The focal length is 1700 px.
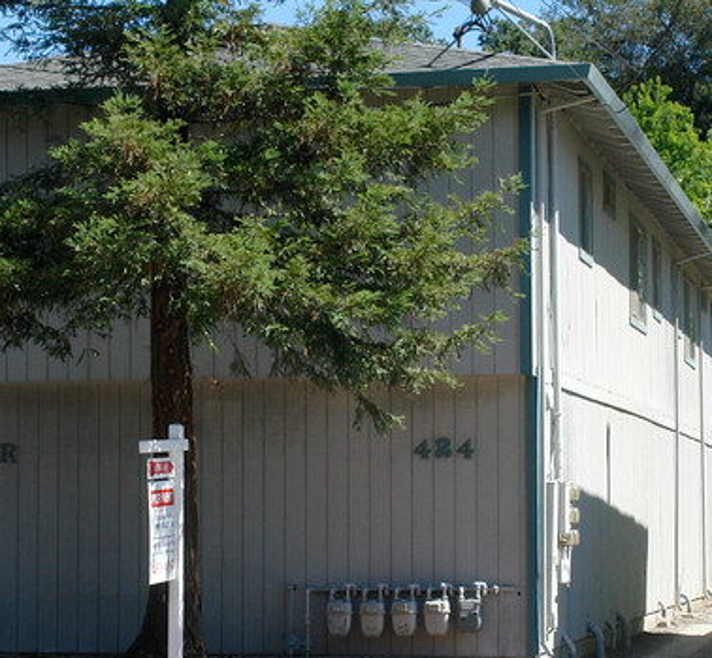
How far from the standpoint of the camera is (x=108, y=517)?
17.5 m

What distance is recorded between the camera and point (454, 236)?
14.4 metres

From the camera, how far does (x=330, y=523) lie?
669 inches

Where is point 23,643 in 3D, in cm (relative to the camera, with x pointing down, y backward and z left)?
(328, -1761, 347)

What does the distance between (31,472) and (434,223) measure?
5988mm

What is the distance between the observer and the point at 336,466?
17038mm

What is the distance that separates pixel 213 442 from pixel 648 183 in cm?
736

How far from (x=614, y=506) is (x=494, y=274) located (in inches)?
271

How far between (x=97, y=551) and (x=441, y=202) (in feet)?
16.5

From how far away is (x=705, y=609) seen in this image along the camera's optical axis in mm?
28182

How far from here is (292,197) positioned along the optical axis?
1419 cm

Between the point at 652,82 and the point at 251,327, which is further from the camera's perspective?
the point at 652,82

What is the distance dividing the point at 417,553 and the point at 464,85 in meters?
4.56

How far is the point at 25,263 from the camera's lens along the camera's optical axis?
13.5m

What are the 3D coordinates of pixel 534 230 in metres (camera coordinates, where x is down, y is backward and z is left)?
(-0.94, -16.48, -1.71)

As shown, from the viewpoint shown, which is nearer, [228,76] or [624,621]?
[228,76]

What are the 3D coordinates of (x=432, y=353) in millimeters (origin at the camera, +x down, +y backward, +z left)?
(213, -14798, -658)

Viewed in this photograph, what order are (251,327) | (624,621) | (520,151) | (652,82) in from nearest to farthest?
1. (251,327)
2. (520,151)
3. (624,621)
4. (652,82)

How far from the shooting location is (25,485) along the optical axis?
58.1 feet

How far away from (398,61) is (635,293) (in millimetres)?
8421

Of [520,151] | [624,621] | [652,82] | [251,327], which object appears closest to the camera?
[251,327]

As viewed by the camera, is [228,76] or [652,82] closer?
[228,76]

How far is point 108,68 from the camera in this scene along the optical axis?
15.0 meters
